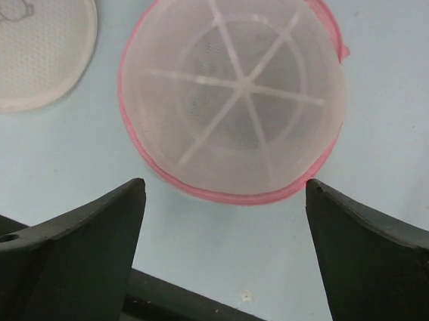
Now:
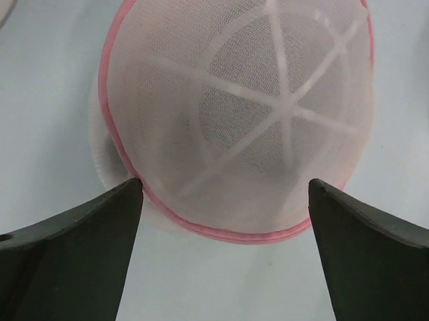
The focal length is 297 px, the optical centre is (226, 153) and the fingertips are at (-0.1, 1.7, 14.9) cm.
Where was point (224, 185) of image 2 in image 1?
[212, 153]
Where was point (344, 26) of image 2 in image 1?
[286, 20]
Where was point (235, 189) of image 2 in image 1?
[222, 157]
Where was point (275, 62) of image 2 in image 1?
[228, 56]
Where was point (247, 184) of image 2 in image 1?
[230, 153]
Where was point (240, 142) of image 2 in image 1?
[215, 117]
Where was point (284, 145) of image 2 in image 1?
[251, 115]
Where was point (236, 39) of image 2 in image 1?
[197, 46]
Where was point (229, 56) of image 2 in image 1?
[195, 58]
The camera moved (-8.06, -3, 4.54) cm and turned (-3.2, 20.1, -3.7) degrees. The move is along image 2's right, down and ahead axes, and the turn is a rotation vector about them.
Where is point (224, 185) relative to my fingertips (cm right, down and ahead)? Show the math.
In image 1: (212, 153)
Lens distortion: small
Corrected for the turn = (212, 153) rotated by (3.2, -20.1, 3.7) degrees = (102, 131)
Shift in x = 102 - 224 = -122 px
Pixels from centre = 102 - 226 = -124 px
Depth = (focal length * move right - pixels from centre * move ahead) / shift = (297 * (-8.06) - (-124) * 4.54) / (-122) = (-2393.82 - (-562.96)) / (-122) = -1830.86 / (-122) = 15.0 cm
Right of the camera = (x - centre x) * depth / focal length = (224 - 226) * 15.0 / 297 = -0.1 cm
Down from the camera = (y - centre y) * depth / focal length = (185 - 153) * 15.0 / 297 = 1.6 cm
Offset = (right, down, depth) - fingertips = (-0.1, 1.6, 15.0) - (-0.1, 1.7, 14.9) = (0.0, -0.1, 0.1) cm
Would closing now pinch that exact spot? yes
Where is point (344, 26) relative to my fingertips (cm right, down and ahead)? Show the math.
In image 1: (286, 20)
Lens distortion: small
Corrected for the turn = (286, 20) rotated by (3.2, -20.1, 3.7) degrees = (190, 2)
Shift in x = 190 - 344 = -154 px
Pixels from centre = 190 - 226 = -36 px
Depth = (focal length * move right - pixels from centre * move ahead) / shift = (297 * (-8.06) - (-36) * 4.54) / (-154) = (-2393.82 - (-163.44)) / (-154) = -2230.38 / (-154) = 14.5 cm
Right of the camera = (x - centre x) * depth / focal length = (344 - 226) * 14.5 / 297 = 5.8 cm
Down from the camera = (y - centre y) * depth / focal length = (26 - 153) * 14.5 / 297 = -6.2 cm
Offset = (right, down, depth) - fingertips = (5.8, -6.2, 14.5) - (-0.1, 1.7, 14.9) = (5.9, -7.9, -0.4) cm
Would closing now pinch that exact spot? no
